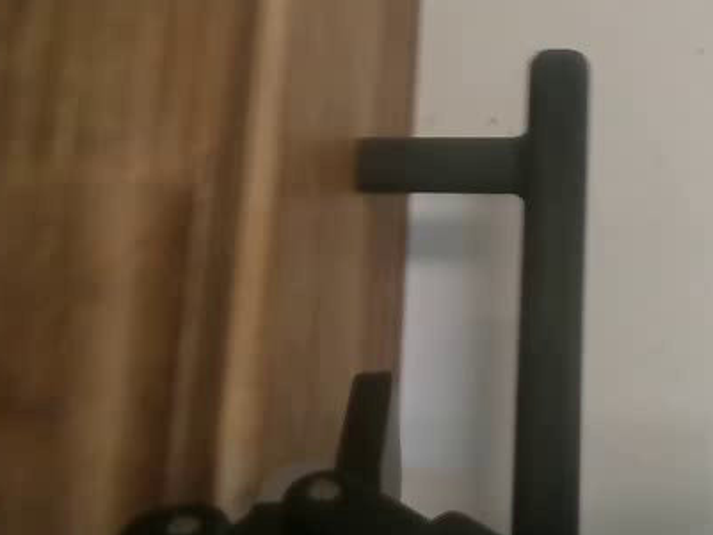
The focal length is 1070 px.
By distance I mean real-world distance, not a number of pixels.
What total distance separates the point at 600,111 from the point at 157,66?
156 mm

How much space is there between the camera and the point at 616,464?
29.8cm

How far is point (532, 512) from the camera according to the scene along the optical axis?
24.0cm

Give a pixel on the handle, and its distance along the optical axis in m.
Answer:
(553, 299), 0.245 m

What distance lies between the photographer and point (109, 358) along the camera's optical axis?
19.4 cm

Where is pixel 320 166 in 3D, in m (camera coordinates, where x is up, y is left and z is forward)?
(0.023, 0.008, 0.240)

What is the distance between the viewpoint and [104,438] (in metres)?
0.19

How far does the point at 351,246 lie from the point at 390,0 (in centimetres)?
7.7

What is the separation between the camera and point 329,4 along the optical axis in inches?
9.57

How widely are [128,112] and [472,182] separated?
89mm

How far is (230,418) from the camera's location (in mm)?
196

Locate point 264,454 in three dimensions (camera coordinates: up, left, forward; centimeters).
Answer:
(-3.5, 1.7, 20.8)

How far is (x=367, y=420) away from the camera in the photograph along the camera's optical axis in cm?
15.9

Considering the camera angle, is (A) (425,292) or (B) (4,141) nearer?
(B) (4,141)

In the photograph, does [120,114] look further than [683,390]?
No

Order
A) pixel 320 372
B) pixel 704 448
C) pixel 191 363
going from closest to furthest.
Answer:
1. pixel 191 363
2. pixel 320 372
3. pixel 704 448

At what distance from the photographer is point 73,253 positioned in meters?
0.20

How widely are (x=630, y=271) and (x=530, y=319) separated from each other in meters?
0.07
